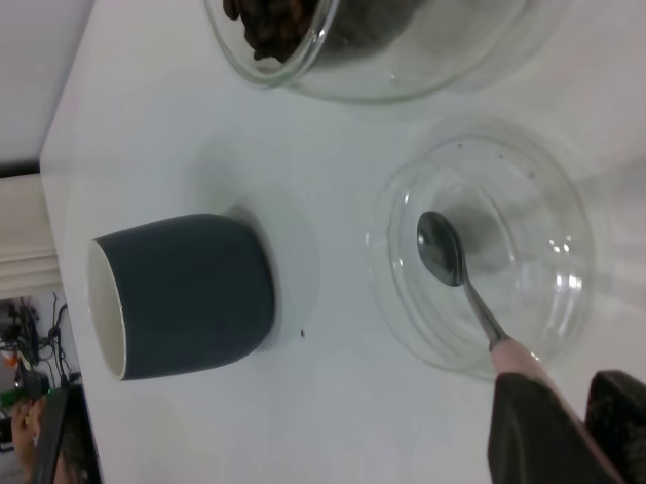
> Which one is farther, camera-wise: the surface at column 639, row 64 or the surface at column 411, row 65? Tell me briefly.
It would be the surface at column 411, row 65.
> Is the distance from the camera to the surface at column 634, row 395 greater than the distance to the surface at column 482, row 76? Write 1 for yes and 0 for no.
0
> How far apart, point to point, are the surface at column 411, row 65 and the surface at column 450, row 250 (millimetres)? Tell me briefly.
My estimate is 75 millimeters.
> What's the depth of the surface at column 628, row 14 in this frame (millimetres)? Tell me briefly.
About 173 millimeters from the camera.
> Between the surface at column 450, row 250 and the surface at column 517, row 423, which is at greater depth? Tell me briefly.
Probably the surface at column 450, row 250.
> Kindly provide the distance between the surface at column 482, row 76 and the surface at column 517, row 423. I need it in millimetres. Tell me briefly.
That's roughly 145 millimeters.
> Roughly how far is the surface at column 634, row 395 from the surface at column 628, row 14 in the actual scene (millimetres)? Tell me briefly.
Close to 112 millimeters.
